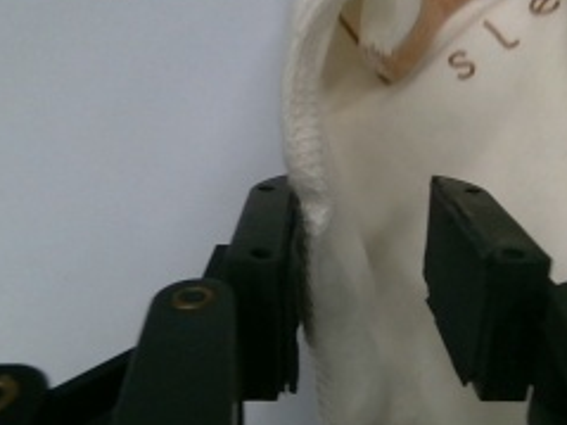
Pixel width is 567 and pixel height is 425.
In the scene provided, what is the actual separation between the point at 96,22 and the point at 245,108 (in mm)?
66

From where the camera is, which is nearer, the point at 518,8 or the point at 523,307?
the point at 523,307

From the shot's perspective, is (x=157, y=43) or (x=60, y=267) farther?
(x=157, y=43)

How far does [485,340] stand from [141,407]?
0.047m

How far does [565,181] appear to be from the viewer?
111 millimetres

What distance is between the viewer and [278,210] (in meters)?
0.092

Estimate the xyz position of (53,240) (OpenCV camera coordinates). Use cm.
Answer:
(-6.2, 0.8, 14.5)

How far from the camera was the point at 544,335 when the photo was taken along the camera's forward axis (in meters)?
0.071

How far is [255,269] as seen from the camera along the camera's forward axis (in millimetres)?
76

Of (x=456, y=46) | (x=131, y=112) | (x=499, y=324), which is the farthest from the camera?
(x=131, y=112)

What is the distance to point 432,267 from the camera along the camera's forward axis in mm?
92

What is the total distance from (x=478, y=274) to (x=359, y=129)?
0.204 ft

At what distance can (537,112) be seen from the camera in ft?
0.393

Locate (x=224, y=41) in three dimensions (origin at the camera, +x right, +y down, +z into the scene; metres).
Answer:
(-0.018, -0.052, 0.160)

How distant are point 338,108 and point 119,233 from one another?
0.067 m

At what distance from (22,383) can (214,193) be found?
0.276ft

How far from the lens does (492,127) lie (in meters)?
0.122

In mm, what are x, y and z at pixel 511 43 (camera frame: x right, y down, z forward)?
(59, -44, 128)

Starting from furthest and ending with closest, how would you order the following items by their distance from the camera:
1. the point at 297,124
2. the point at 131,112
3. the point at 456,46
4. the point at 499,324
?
the point at 131,112 → the point at 456,46 → the point at 297,124 → the point at 499,324

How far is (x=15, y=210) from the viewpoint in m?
0.152

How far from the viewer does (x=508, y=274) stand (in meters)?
0.072

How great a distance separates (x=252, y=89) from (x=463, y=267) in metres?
0.092

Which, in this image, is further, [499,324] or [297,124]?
[297,124]
